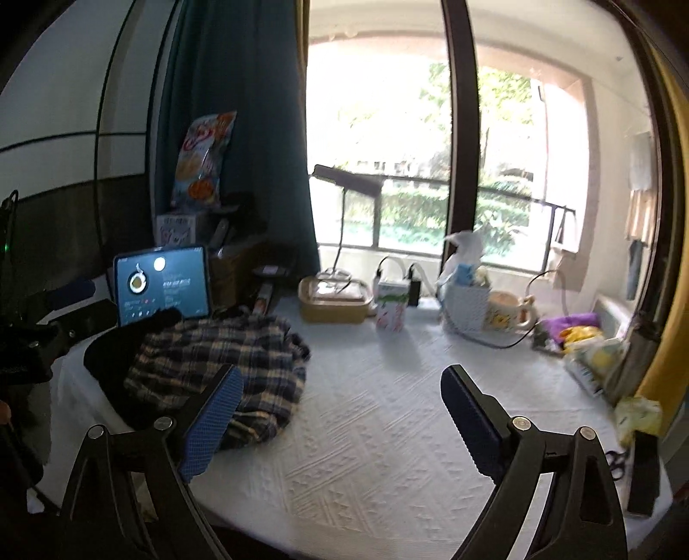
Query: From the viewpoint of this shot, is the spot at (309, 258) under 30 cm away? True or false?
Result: False
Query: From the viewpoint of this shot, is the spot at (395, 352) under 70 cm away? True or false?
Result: True
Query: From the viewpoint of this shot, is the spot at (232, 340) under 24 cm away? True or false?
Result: False
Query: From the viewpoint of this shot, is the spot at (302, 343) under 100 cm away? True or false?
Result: True
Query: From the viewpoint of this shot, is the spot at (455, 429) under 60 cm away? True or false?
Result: True
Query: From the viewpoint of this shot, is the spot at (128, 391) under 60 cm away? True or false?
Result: True
